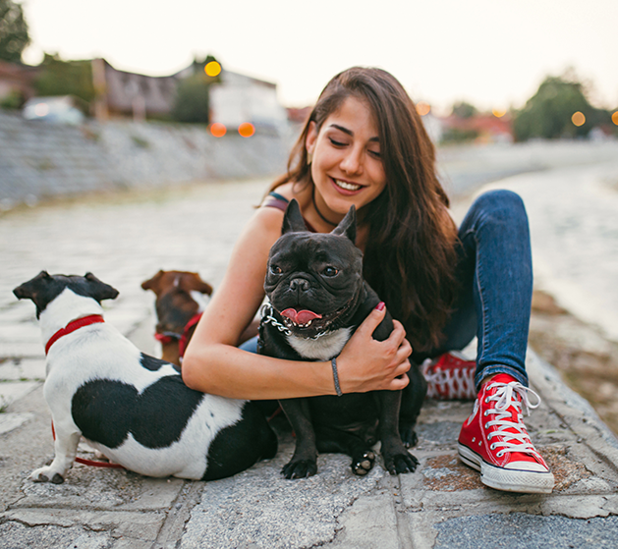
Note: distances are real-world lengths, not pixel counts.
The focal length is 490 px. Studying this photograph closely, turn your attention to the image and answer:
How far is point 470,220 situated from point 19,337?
134 inches

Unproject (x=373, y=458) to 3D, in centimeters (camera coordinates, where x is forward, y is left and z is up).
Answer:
(202, -27, -76)

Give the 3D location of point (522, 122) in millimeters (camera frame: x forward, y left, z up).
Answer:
(77625, -33718, 24084)

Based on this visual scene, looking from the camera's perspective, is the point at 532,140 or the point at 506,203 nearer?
the point at 506,203

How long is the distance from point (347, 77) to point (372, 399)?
154 centimetres

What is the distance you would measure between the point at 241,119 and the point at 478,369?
37651 mm

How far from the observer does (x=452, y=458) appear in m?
2.08

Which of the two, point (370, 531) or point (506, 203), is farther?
point (506, 203)

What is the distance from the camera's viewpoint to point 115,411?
1857 mm

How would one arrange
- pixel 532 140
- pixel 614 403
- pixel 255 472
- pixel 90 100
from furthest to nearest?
pixel 532 140 → pixel 90 100 → pixel 614 403 → pixel 255 472

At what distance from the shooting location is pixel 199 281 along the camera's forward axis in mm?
2967

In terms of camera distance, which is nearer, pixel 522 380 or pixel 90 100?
pixel 522 380

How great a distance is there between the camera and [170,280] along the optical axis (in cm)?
292

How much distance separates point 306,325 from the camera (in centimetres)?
177

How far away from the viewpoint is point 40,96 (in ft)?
112

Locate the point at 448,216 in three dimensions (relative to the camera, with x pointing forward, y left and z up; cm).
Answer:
(264, -75, 31)

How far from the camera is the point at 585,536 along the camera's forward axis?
1534 millimetres

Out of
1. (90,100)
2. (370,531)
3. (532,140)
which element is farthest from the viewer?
(532,140)

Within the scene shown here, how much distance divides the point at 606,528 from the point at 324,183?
5.74ft

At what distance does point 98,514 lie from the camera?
5.77 feet

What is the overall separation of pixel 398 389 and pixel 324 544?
70 cm

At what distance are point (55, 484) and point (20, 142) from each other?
16.3m

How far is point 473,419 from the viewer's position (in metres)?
2.03
